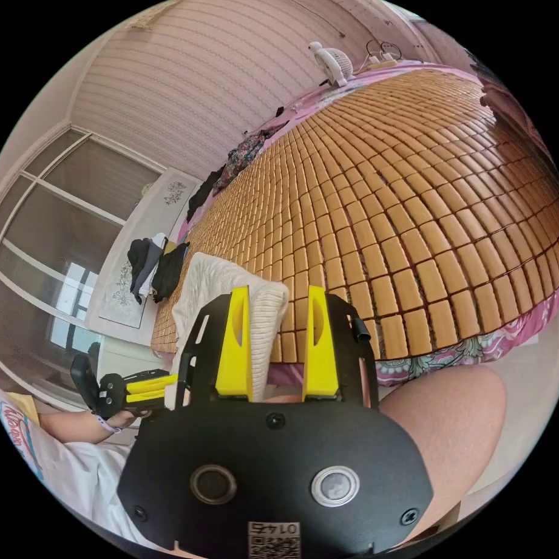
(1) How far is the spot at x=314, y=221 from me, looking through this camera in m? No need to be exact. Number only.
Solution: 0.25
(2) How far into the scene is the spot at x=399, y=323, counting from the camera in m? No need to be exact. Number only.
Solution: 0.13
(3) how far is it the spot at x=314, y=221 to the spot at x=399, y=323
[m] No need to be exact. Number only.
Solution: 0.19
